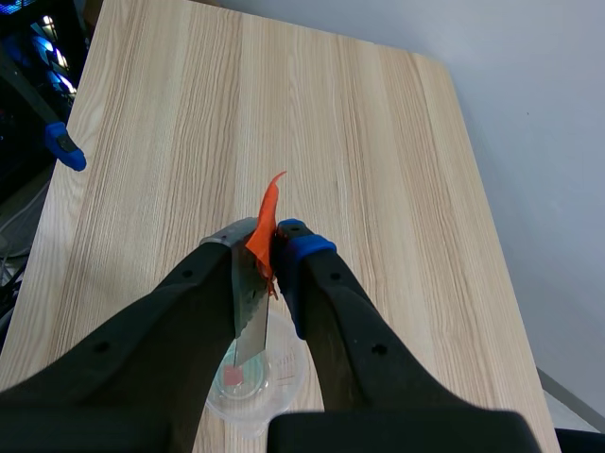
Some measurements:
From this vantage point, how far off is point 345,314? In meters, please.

0.075 meters

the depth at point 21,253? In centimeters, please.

98.9 centimeters

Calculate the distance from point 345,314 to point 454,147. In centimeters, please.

62.5 centimeters

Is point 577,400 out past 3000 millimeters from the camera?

no

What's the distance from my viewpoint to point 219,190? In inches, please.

18.5 inches

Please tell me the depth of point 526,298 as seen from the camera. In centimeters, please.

105.0 centimeters

